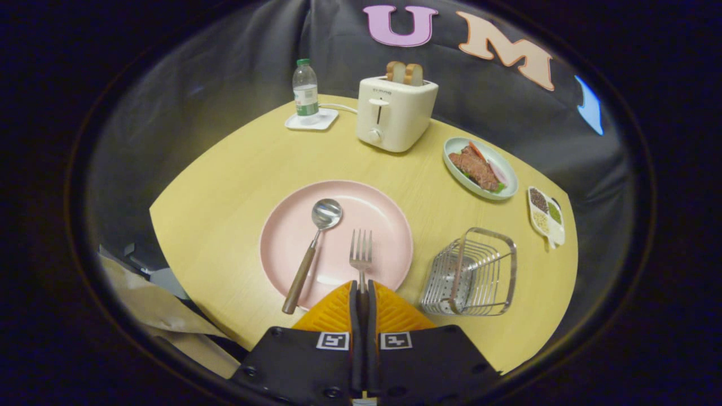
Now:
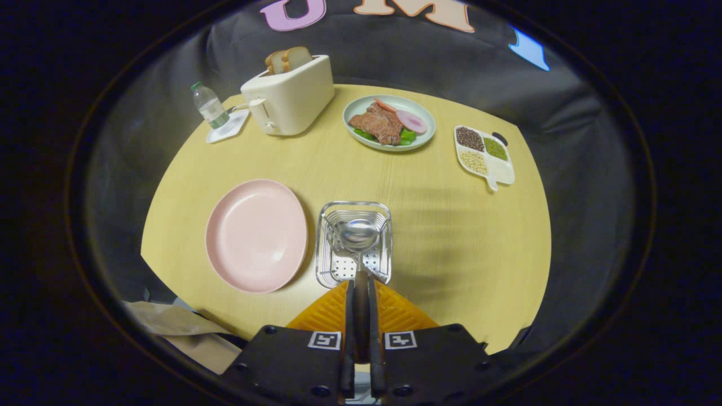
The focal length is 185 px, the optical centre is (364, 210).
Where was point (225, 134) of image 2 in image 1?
[308, 125]
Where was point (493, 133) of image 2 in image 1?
[552, 198]
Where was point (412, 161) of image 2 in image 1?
[497, 210]
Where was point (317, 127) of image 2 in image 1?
[414, 153]
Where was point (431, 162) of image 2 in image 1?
[510, 214]
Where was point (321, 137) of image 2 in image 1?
[420, 163]
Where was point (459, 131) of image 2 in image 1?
[531, 191]
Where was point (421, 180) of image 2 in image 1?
[503, 229]
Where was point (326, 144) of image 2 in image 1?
[425, 172]
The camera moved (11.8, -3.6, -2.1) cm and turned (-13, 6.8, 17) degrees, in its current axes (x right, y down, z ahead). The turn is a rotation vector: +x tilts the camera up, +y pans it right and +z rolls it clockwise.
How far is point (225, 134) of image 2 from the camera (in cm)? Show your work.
Match in image 1: (308, 125)
Lens distortion: too large to triangulate
Depth ≈ 36.0 cm
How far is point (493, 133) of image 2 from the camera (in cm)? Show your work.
Match in image 1: (552, 198)
Lens distortion: too large to triangulate
Depth ≈ 38.2 cm
